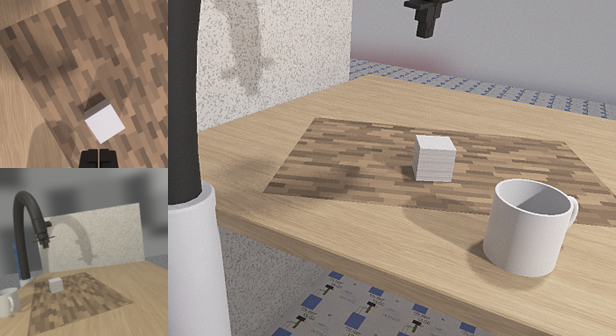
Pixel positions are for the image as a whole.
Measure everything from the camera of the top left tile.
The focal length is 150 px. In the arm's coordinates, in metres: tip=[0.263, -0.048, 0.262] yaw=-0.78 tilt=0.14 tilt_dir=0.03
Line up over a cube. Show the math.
Cube: pixel (103, 121)
Going straight down, the gripper lands at: (89, 103)
Gap right in the picture ≈ 0.025 m
Gap up in the picture ≈ -0.021 m
Picture right, in the arm's axes = (cos(yaw), sin(yaw)) = (cos(-0.78), sin(-0.78)) = (0.711, -0.703)
Picture up, in the arm's axes = (-sin(yaw), cos(yaw)) = (0.703, 0.711)
Move = gap right × picture right + gap up × picture up = 0.025 × (0.711, -0.703) + (-0.021) × (0.703, 0.711) = (0.003, -0.033) m
New position = tip + move = (0.263, -0.048) + (0.003, -0.033) = (0.266, -0.081) m
Length of the move = √(0.003² + (-0.033)²) = 0.033 m
Lined up before the move (within 0.02 m)? 0.033 ≥ 0.02, so no
